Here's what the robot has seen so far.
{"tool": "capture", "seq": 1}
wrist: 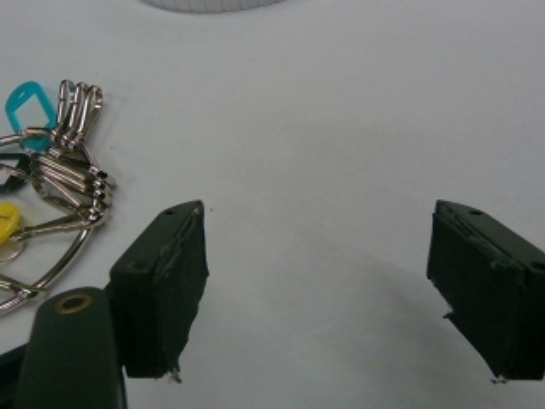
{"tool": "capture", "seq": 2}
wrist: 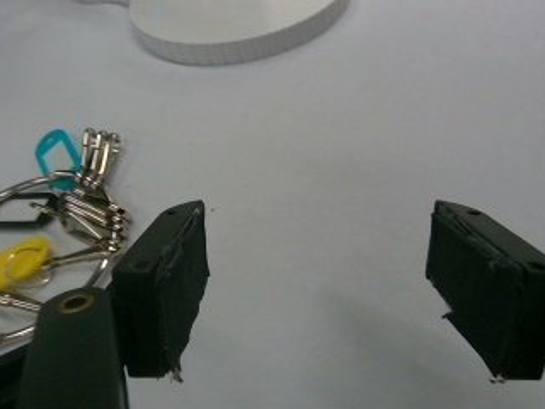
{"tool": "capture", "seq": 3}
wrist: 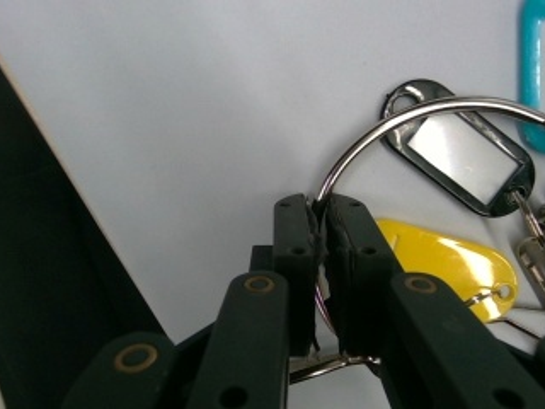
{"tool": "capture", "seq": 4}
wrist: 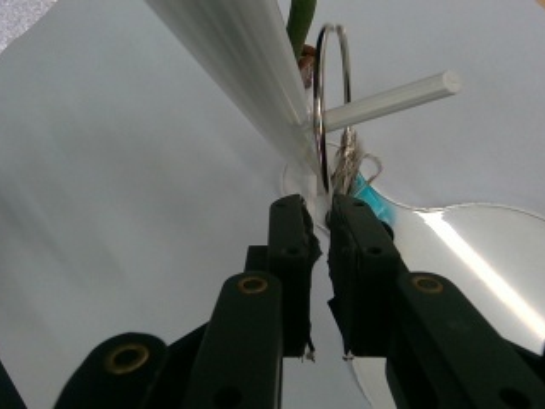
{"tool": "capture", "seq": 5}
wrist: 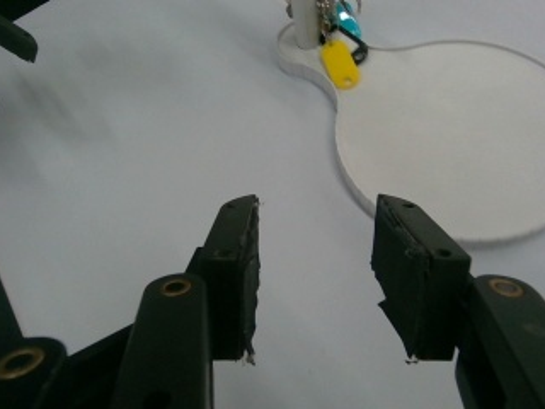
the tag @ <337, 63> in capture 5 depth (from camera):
29.1 centimetres
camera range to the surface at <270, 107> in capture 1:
17.1 centimetres
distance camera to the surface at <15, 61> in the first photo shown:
21.5 centimetres
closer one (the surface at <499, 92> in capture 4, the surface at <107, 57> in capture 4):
the surface at <499, 92> in capture 4
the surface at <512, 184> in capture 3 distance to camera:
10.1 centimetres
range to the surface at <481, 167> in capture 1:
14.1 centimetres
